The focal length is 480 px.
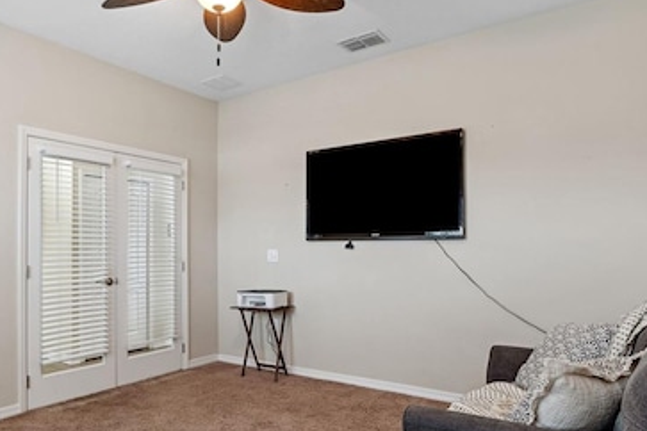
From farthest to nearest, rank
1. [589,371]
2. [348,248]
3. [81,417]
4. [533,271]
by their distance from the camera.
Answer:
[348,248], [533,271], [81,417], [589,371]

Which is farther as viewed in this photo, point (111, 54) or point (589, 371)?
point (111, 54)

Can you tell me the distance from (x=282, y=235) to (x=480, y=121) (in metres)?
1.96

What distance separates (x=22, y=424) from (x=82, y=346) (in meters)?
0.76

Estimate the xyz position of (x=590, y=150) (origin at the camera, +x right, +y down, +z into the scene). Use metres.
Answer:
(1.72, -0.41, 3.49)

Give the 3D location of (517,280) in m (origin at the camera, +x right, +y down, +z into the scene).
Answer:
(1.34, 0.48, 3.62)

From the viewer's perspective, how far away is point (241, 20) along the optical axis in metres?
2.80

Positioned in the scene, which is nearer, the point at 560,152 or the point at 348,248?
the point at 560,152

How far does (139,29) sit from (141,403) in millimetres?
2806

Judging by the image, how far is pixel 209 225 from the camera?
492cm

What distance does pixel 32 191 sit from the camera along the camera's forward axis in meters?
3.30

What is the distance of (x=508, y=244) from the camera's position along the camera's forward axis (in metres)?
3.67

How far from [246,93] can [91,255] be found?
2.31 m

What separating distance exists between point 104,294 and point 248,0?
2.55 meters

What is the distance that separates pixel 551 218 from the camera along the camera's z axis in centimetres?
357

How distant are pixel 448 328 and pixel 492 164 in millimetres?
1269

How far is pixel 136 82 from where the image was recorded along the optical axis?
4205mm

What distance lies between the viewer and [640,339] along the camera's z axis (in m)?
2.08

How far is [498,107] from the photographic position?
3.79 metres

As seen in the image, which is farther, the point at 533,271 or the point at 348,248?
the point at 348,248

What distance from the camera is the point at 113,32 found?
3.45m

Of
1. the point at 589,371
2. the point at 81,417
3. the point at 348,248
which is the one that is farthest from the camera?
the point at 348,248

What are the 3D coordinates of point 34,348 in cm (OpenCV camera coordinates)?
(-216, 99, 321)
